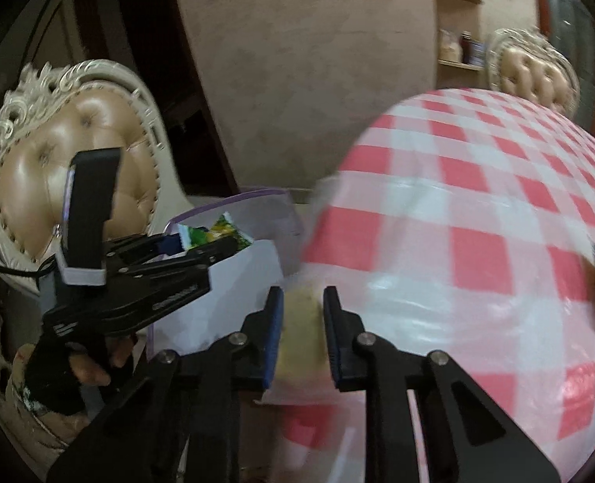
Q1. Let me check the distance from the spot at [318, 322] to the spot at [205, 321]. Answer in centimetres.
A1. The distance is about 30.2 centimeters.

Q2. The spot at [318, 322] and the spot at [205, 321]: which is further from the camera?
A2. The spot at [205, 321] is the farther one.

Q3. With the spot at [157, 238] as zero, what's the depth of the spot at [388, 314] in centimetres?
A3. Just about -5.0 centimeters.

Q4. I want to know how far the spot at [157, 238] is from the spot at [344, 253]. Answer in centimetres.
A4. ~15.2 centimeters

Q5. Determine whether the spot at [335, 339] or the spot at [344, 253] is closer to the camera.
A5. The spot at [335, 339], it seems.

